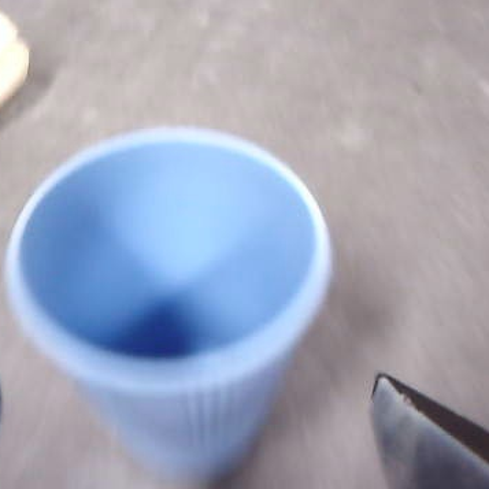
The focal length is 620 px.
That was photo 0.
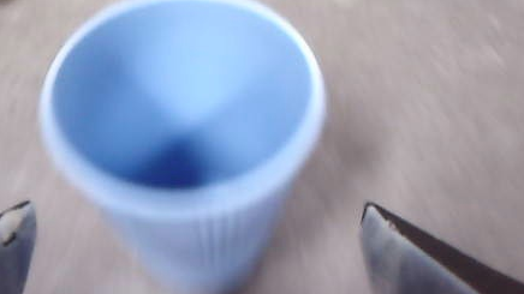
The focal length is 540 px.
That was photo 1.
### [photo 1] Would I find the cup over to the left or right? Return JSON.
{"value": "left"}

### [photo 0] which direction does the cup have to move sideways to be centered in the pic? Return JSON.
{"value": "right"}

